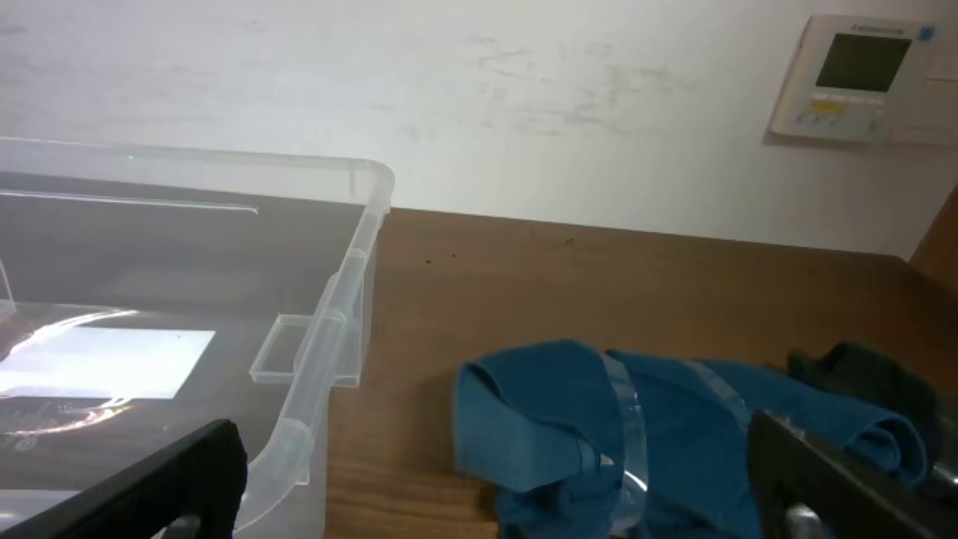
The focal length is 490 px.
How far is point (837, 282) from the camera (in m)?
0.545
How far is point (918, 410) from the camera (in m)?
0.310
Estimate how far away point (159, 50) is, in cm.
55.1
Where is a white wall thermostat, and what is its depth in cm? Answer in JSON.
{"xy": [859, 60], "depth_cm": 49.9}
